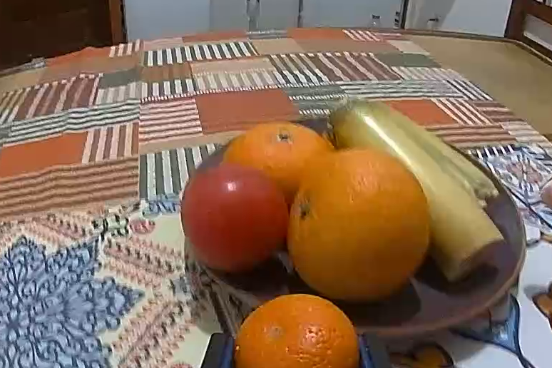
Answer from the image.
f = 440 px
Measured horizontally, which side edge of the photo is a shorter distance from the brown plate at pixel x=430, y=304: right or left?
[1] right [2] left
=> 1
If the large orange at pixel x=359, y=214 is to end up where the red tomato-like fruit at pixel x=235, y=214 is now, must it go left or right in the camera view?
[1] left [2] right
=> 1
If you stood opposite the camera facing the lens, which side is the brown plate at pixel x=430, y=304 on, left or right?
[1] right [2] left
=> 2
